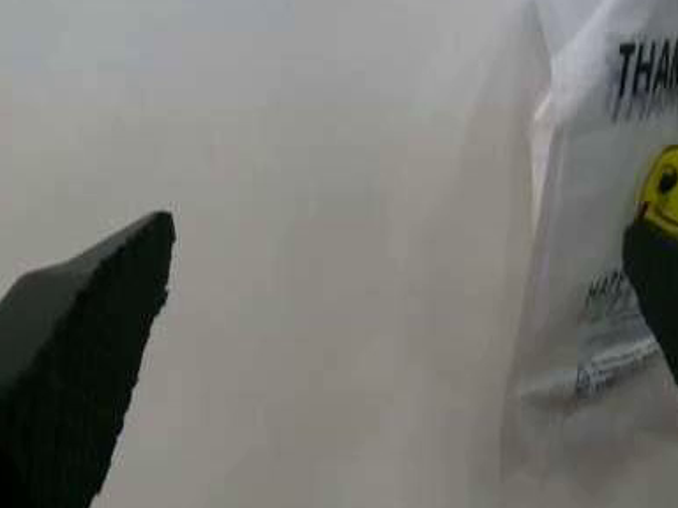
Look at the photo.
**Question:** Work out how far the spot at (255, 321) is from the camera's viewpoint. I need it in cm.
**Answer:** 51.7

**Question:** Between the spot at (302, 186) and the spot at (408, 103), how far is it? I need it in cm.
**Answer:** 10.3

**Question:** What's the depth to the spot at (302, 186)? I need it in cm.
**Answer:** 48.5

**Question:** Work out which of the spot at (274, 23) and the spot at (419, 297) is closer to the camera.
**Answer:** spot at (274, 23)

